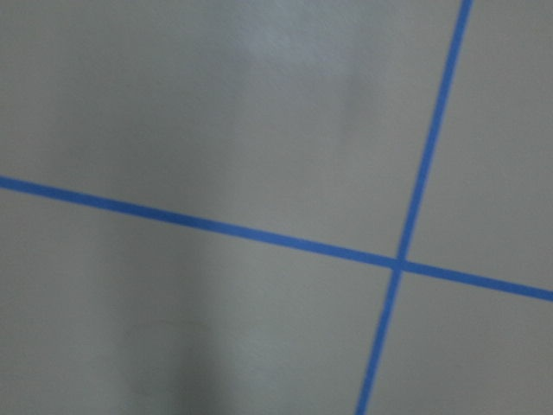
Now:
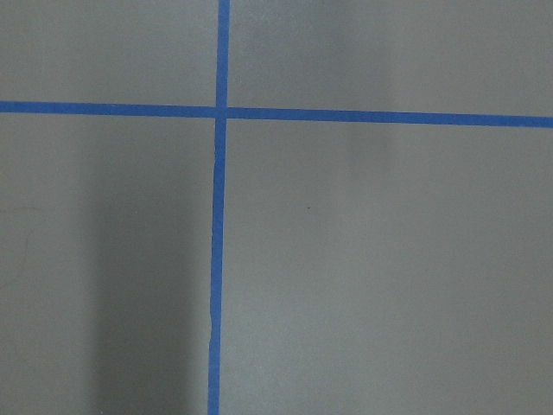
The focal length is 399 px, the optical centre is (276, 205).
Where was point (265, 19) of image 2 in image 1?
[458, 182]
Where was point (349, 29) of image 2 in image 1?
[532, 207]
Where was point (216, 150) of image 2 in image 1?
[386, 298]
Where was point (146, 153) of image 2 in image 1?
[319, 290]
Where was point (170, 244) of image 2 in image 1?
[324, 380]
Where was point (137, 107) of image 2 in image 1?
[320, 245]
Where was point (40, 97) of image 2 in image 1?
[227, 217]
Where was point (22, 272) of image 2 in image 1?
[177, 384]
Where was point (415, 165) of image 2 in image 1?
out of view
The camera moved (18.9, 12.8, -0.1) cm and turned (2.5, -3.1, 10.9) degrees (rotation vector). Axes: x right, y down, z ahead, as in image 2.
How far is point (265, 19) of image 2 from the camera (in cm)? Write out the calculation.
Same point in image 1: (458, 182)
Lens distortion: small
With the camera's turn undone = (458, 182) rotated by (-2.5, 3.1, -10.9) degrees = (478, 162)
Shift in x = 478 - 265 = 213 px
Pixels from centre = 478 - 276 = 202 px
Depth = (focal length * move right - pixels from centre * move ahead) / shift = (399 * 18.9 - 202 * (-0.1)) / 213 = (7541.1 - (-20.2)) / 213 = 7561.3 / 213 = 35.5 cm
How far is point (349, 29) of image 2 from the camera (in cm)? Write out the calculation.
Same point in image 1: (532, 207)
Lens distortion: small
With the camera's turn undone = (532, 207) rotated by (-2.5, 3.1, -10.9) degrees = (560, 172)
Shift in x = 560 - 349 = 211 px
Pixels from centre = 560 - 276 = 284 px
Depth = (focal length * move right - pixels from centre * move ahead) / shift = (399 * 18.9 - 284 * (-0.1)) / 211 = (7541.1 - (-28.4)) / 211 = 7569.5 / 211 = 35.9 cm
